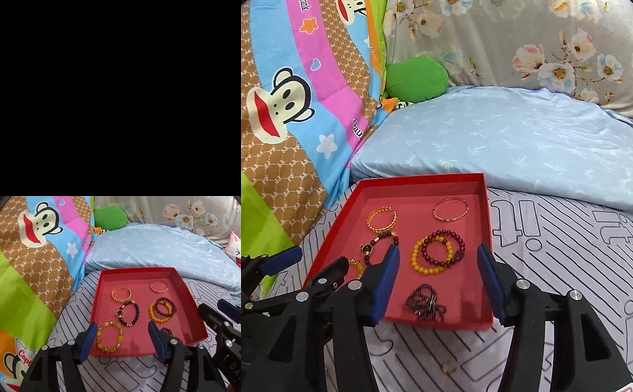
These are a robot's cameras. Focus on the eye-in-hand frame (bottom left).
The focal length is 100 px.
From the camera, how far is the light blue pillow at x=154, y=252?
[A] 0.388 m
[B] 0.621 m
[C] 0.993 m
A
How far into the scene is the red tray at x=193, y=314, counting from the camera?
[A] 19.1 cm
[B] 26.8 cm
A
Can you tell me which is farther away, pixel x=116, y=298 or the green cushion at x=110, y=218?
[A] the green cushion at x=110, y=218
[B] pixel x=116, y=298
A
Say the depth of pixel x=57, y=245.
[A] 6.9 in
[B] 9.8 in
B
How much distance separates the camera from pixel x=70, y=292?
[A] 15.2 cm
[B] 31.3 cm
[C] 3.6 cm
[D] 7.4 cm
B
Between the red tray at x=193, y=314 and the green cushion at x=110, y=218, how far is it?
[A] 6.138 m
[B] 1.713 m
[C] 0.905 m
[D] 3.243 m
C
